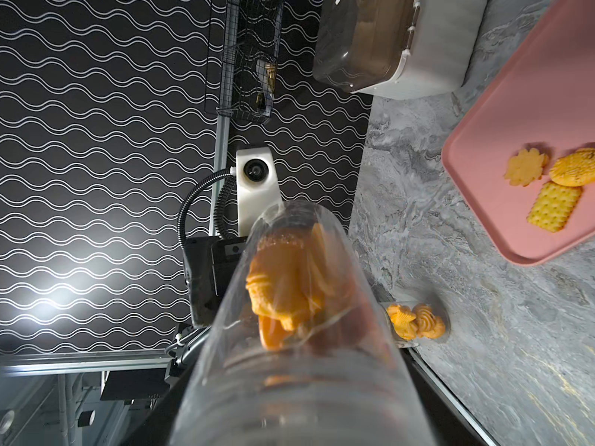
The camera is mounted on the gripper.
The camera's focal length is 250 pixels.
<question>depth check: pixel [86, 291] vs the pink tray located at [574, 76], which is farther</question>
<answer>It's pixel [86, 291].</answer>
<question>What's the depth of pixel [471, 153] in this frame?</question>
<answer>It's about 372 mm away.</answer>
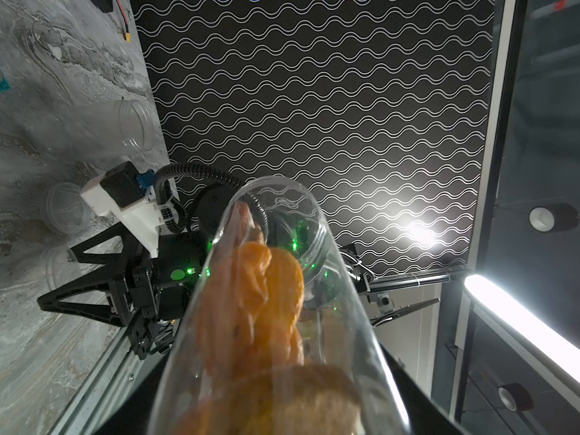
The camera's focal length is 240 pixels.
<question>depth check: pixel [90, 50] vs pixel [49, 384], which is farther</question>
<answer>It's pixel [90, 50].</answer>
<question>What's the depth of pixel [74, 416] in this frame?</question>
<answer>It's about 306 mm away.</answer>
